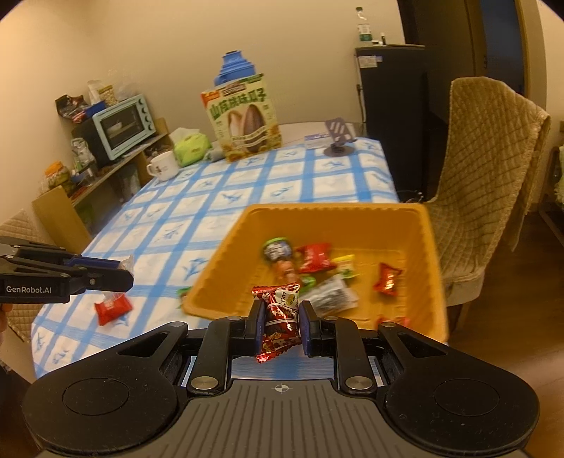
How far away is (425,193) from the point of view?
1136mm

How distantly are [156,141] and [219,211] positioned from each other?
120.4 cm

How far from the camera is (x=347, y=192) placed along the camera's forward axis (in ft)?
1.697

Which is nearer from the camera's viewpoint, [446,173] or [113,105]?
[446,173]

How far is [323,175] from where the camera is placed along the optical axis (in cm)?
59.8

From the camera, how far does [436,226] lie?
84.7 centimetres

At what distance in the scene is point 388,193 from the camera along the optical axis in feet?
1.621

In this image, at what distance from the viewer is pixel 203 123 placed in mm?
1477

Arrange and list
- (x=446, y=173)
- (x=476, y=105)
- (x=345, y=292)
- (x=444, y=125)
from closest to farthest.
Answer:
(x=345, y=292), (x=476, y=105), (x=446, y=173), (x=444, y=125)

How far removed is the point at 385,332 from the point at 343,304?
8.94 inches

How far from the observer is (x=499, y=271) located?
1057mm

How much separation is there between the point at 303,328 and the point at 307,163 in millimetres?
617

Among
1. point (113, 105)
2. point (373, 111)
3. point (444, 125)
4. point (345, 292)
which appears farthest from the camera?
point (444, 125)

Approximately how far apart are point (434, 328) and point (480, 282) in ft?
2.327

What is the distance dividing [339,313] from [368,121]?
97.2 cm

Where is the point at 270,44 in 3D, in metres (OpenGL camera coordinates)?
(-0.058, 1.038, -1.089)

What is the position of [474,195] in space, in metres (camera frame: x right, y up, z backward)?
(0.624, 0.156, -0.678)

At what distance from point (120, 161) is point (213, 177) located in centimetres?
88.8

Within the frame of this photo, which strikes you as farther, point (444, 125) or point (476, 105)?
point (444, 125)

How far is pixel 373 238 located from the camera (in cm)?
37.0

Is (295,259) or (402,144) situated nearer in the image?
(295,259)

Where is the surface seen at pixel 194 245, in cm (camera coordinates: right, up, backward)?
(-16.8, -0.4, -49.2)

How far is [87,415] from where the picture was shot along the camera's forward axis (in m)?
0.036
